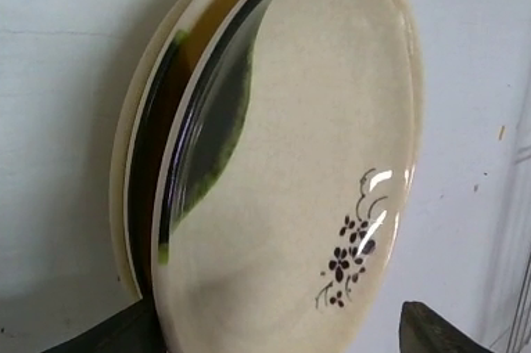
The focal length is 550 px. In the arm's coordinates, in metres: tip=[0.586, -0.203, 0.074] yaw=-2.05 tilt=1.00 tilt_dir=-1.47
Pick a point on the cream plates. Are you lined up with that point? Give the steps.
Cream plates: at (284, 161)
Going straight down, the gripper lands at: (209, 281)
Gap right in the picture ≈ 0.042 m
Gap up in the picture ≈ 0.028 m
Picture right, in the arm's axes = (cos(yaw), sin(yaw)) = (cos(-2.05), sin(-2.05)) = (-0.461, -0.887)
Picture up, in the arm's axes = (-sin(yaw), cos(yaw)) = (0.887, -0.461)
Move = gap right · picture right + gap up · picture up = 0.042 · (-0.461, -0.887) + 0.028 · (0.887, -0.461) = (0.005, -0.050) m
Goal = tip + move = (0.586, -0.203) + (0.005, -0.050) = (0.591, -0.253) m
Distance to move = √(0.005² + (-0.050)²) = 0.050 m
Lined up (within 0.02 m)? 0.050 ≥ 0.02, so no
